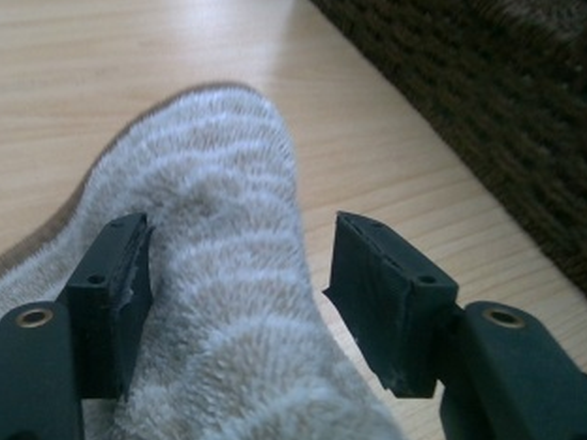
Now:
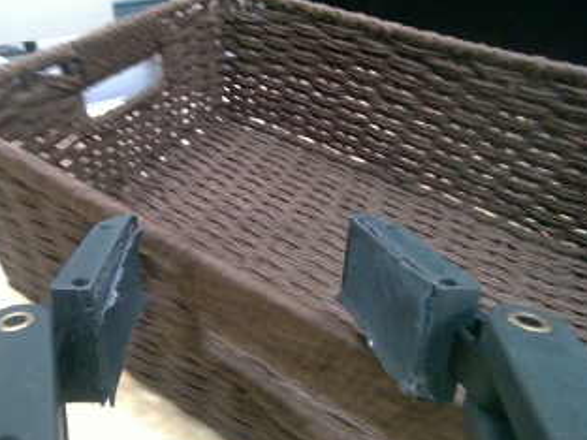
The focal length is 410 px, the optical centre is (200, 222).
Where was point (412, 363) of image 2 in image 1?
on the gripper
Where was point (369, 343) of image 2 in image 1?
on the gripper
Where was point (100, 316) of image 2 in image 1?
on the gripper
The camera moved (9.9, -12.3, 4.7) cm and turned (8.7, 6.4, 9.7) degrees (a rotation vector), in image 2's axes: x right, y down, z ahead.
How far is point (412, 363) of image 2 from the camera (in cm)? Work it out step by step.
Match in image 1: it moves with the camera, so can't triangulate
Depth: about 7.2 cm
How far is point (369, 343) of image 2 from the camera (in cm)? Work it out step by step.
Match in image 1: it moves with the camera, so can't triangulate
Depth: about 8.5 cm
